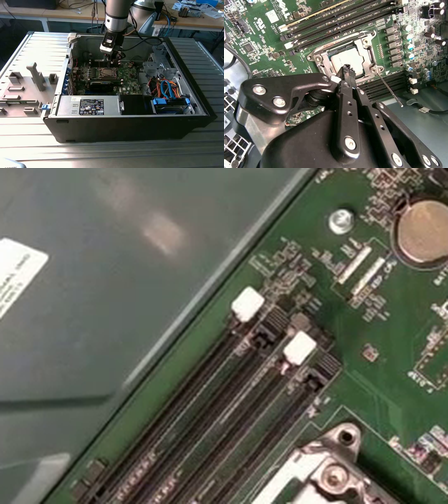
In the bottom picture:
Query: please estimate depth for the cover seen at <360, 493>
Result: 0.200 m.
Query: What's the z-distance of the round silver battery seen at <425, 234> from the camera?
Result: 0.201 m.
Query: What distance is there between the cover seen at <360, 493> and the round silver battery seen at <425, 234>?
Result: 0.084 m.
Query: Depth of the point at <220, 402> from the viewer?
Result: 0.212 m.
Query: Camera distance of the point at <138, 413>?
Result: 0.218 m.
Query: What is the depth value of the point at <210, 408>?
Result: 0.213 m.
